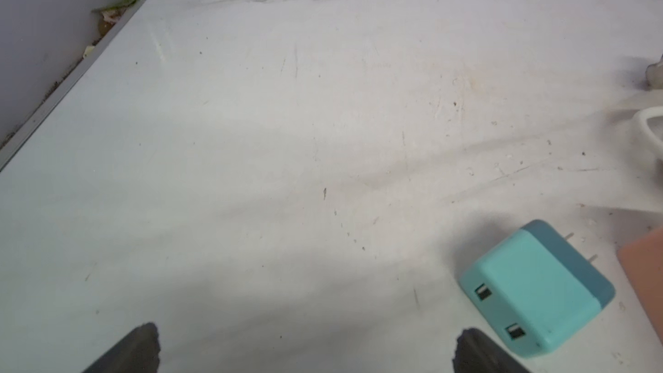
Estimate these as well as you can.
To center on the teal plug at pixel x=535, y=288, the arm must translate right.
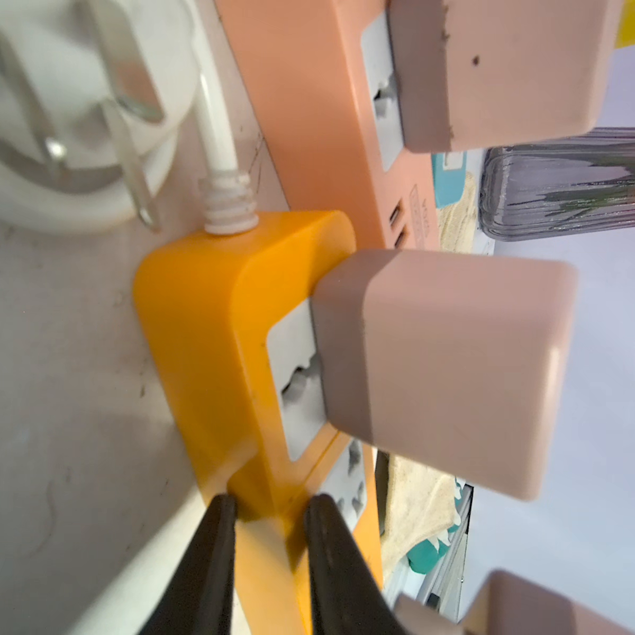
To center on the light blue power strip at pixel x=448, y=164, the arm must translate right.
